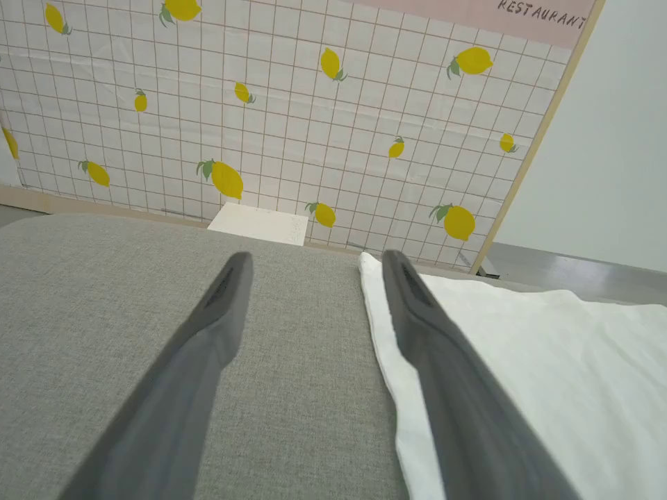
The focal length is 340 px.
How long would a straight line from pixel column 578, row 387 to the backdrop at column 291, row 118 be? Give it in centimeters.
around 69.2 centimeters
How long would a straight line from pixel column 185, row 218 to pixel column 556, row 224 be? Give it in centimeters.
around 110.7 centimeters
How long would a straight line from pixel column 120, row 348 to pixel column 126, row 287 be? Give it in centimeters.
around 6.8 centimeters
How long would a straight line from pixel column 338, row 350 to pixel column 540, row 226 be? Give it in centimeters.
around 106.5 centimeters
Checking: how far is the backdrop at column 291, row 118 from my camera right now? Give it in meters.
around 0.757 meters
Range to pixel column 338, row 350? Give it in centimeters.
around 25.1 centimeters
